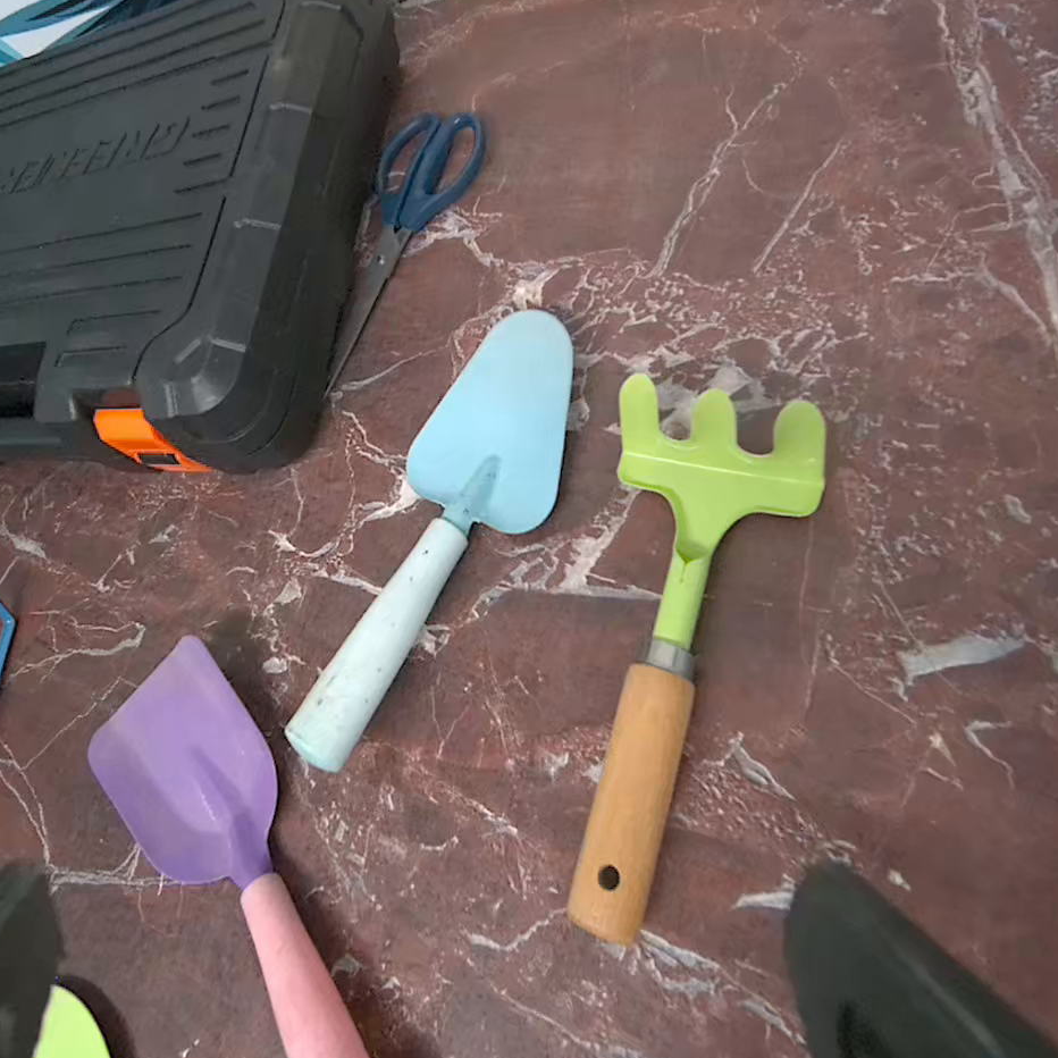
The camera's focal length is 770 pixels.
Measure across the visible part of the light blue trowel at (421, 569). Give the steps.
Physical size ≈ 19.0 cm
Edges: (303, 757), (569, 338)
Size in the image = √((569 - 303)² + (757 - 338)²) = 496 px
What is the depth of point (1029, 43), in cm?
30.8
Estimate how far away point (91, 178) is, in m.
0.428
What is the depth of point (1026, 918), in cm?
21.3
